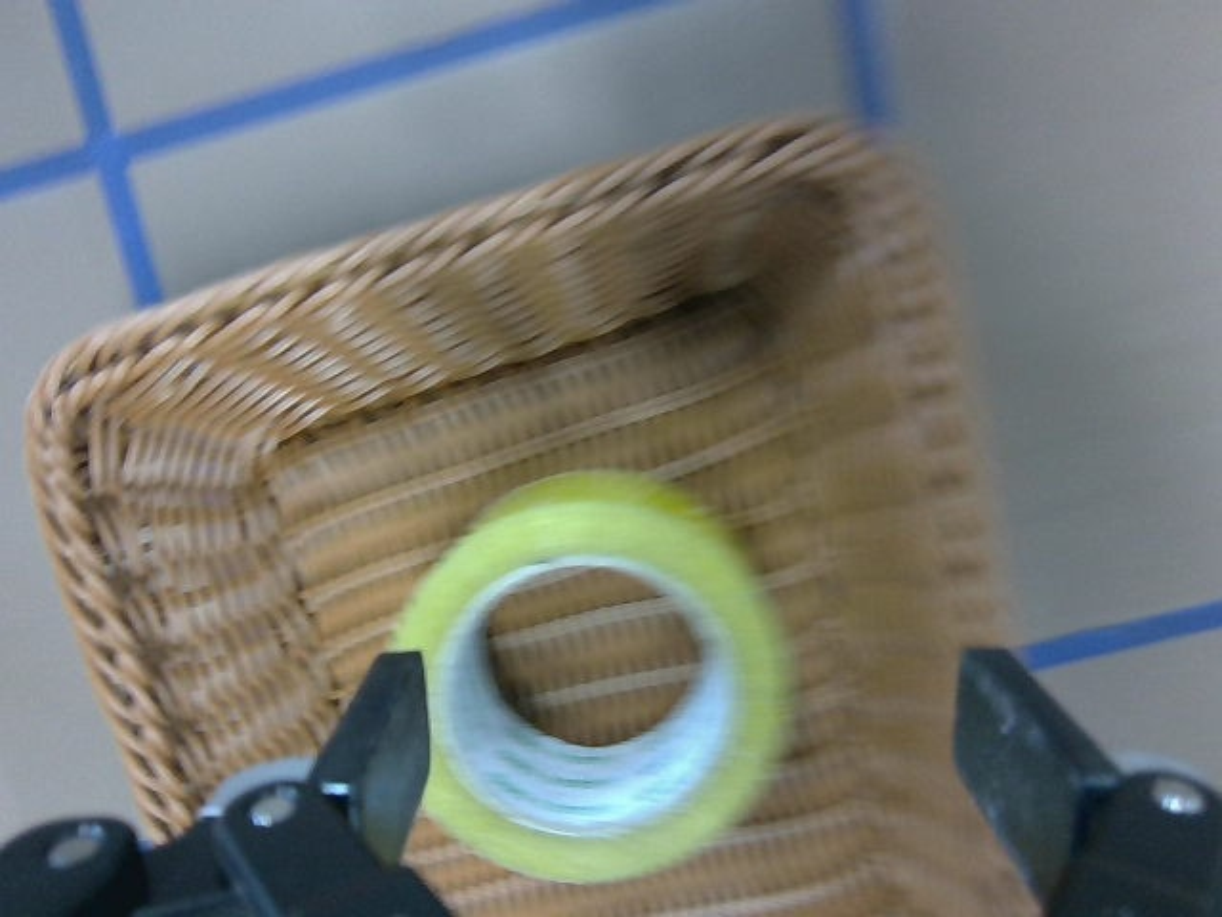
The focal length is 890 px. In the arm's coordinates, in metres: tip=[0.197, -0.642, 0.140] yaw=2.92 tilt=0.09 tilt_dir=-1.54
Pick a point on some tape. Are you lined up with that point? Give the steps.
Tape: at (554, 810)
Going straight down, the gripper lands at: (683, 563)
Offset right in the image: about -0.038 m
Offset up in the image: about -0.076 m
Image right, in the arm's axes = (cos(yaw), sin(yaw)) = (cos(2.92), sin(2.92)) = (-0.976, 0.220)
Image up, in the arm's axes = (-sin(yaw), cos(yaw)) = (-0.220, -0.976)
Move = offset right * image right + offset up * image up = -0.038 * (-0.976, 0.220) + (-0.076) * (-0.220, -0.976) = (0.054, 0.066) m
Target = tip + move = (0.197, -0.642) + (0.054, 0.066) = (0.251, -0.576) m
Distance to move = sqrt(0.054^2 + 0.066^2) = 0.085 m
Lined up (within 0.02 m)? 0.085 >= 0.02, so no
